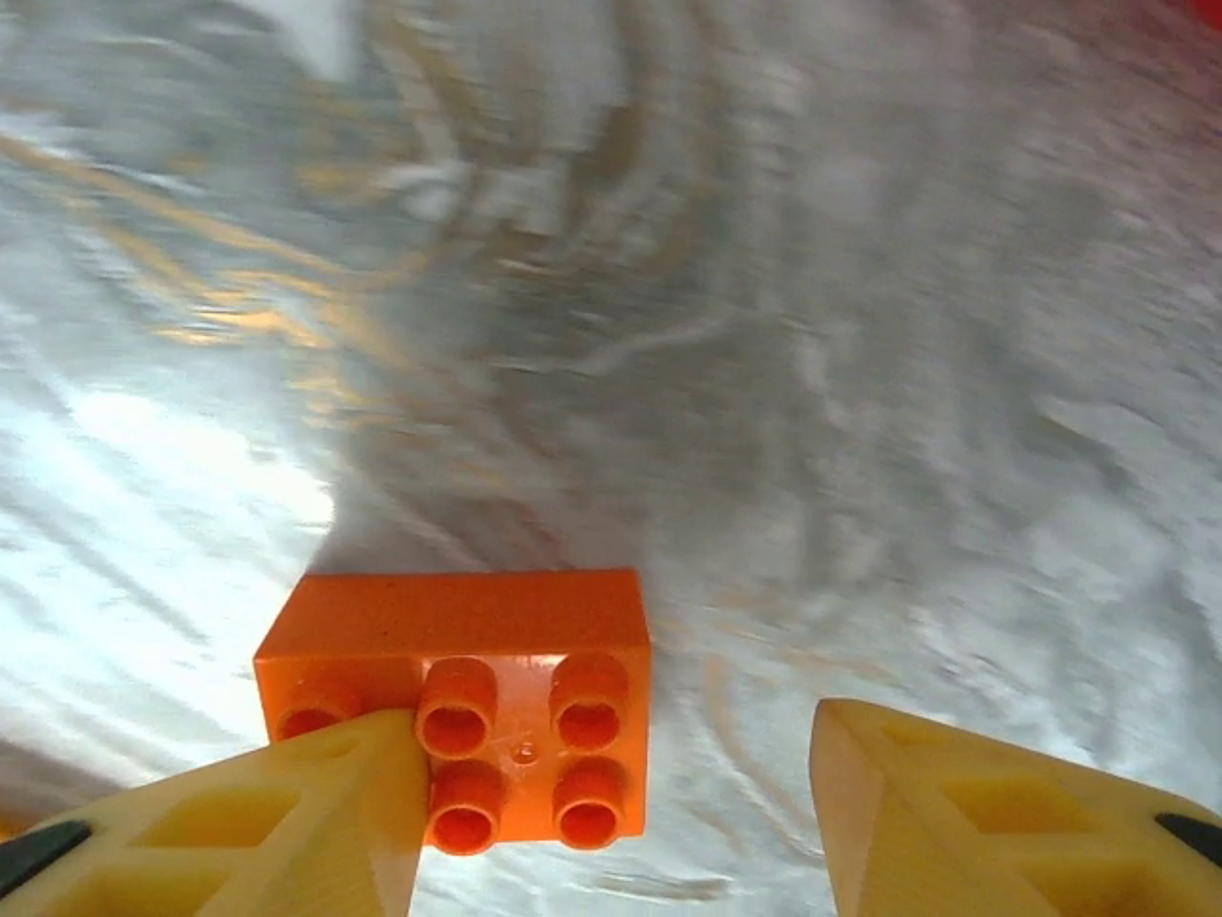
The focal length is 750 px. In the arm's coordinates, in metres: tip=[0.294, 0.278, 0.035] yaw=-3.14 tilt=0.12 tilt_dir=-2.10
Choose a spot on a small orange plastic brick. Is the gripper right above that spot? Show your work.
Small orange plastic brick: at (459, 688)
Where the gripper would land: (622, 741)
Offset right in the picture ≈ -0.020 m
Offset up in the picture ≈ 0.010 m
Picture right, in the arm's axes = (cos(yaw), sin(yaw)) = (cos(-3.14), sin(-3.14)) = (-1.000, -0.002)
Picture up, in the arm's axes = (-sin(yaw), cos(yaw)) = (0.002, -1.000)
Move = offset right * picture right + offset up * picture up = -0.020 * (-1.000, -0.002) + 0.010 * (0.002, -1.000) = (0.020, -0.010) m
Target = tip + move = (0.294, 0.278) + (0.020, -0.010) = (0.314, 0.268) m
Length of the move = sqrt(0.020^2 + (-0.010)^2) = 0.022 m
Lined up (within 0.02 m)? 0.022 >= 0.02, so no
